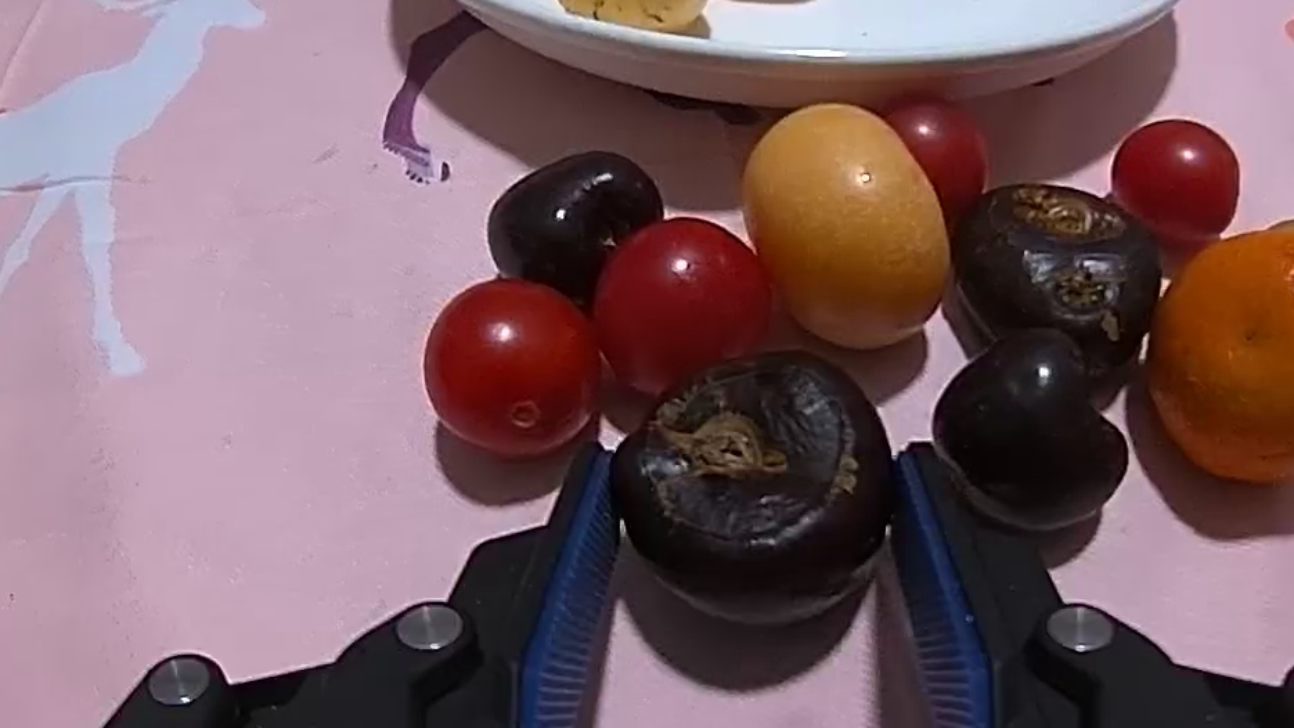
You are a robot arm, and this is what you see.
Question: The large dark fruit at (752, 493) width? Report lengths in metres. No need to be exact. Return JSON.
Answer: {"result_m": 0.04}

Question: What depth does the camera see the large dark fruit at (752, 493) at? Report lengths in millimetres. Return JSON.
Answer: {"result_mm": 112}

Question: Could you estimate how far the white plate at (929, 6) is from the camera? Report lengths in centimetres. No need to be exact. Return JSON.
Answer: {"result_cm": 24}

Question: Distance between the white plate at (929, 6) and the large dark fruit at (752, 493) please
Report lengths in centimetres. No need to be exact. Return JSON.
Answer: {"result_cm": 17}

